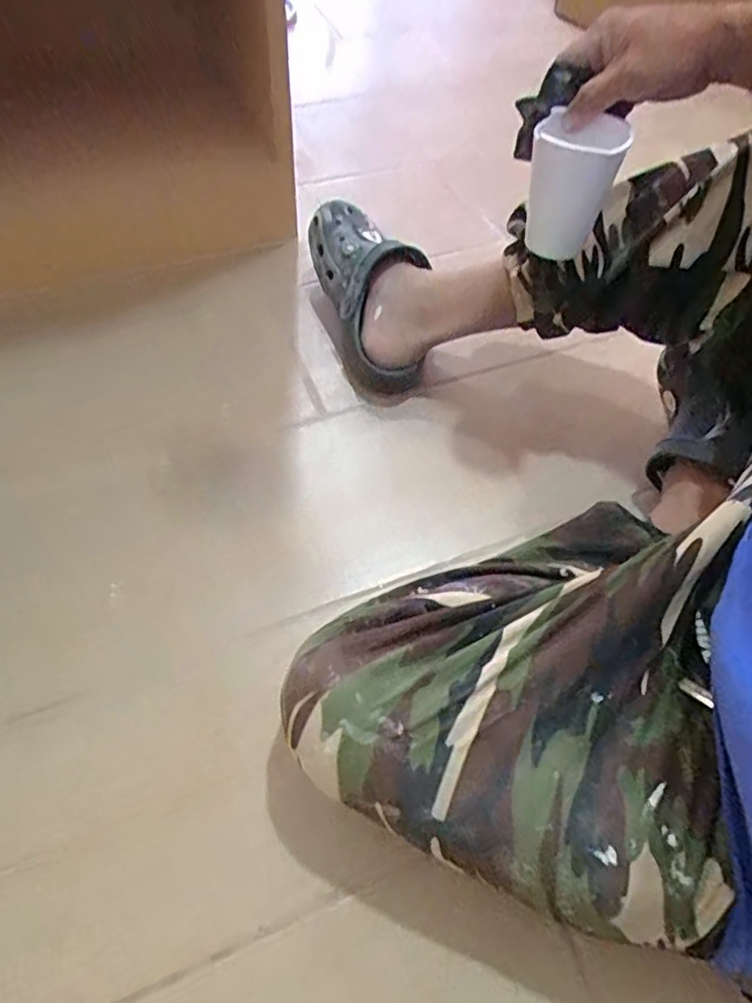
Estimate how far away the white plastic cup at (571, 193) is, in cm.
50.5
